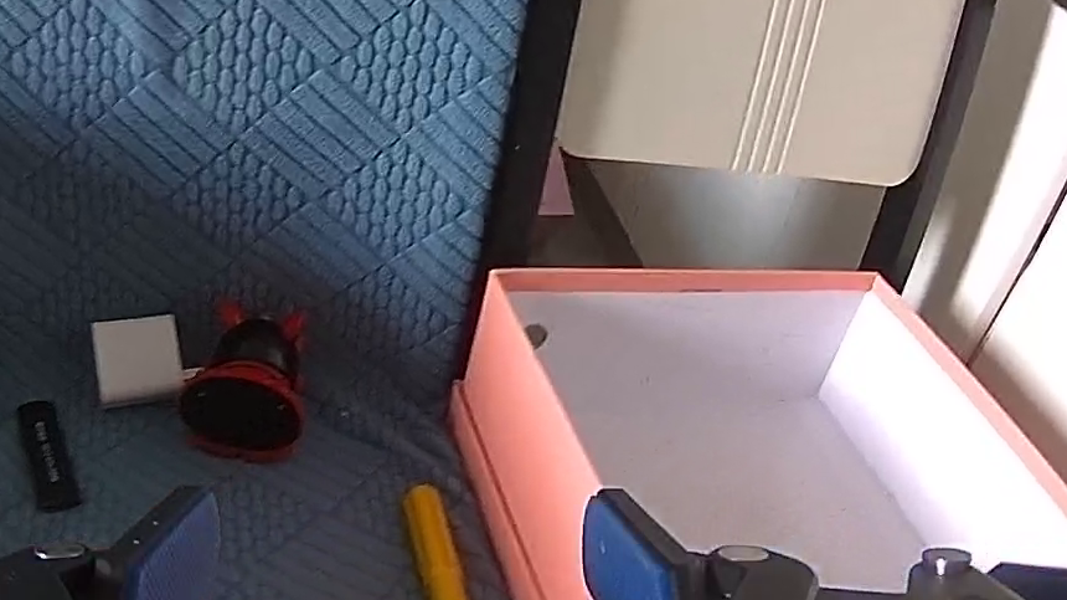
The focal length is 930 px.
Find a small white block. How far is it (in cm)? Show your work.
Position in the image: (135, 363)
Opposite edges: (95, 366), (180, 356)
Size in the image = sqrt((180 - 95)**2 + (366 - 356)**2) = 86 px
Physical size ~ 5.3 cm
Depth = focal length * physical size / size in the image = 930 * 5.3 / 86 = 57.3 cm
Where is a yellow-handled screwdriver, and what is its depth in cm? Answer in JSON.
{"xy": [441, 578], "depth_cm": 47.3}
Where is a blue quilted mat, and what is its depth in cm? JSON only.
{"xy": [220, 6], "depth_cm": 46.6}
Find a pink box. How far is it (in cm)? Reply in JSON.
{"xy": [529, 518], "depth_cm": 47.1}
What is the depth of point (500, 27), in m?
0.484
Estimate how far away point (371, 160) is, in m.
0.523
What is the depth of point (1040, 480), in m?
0.456
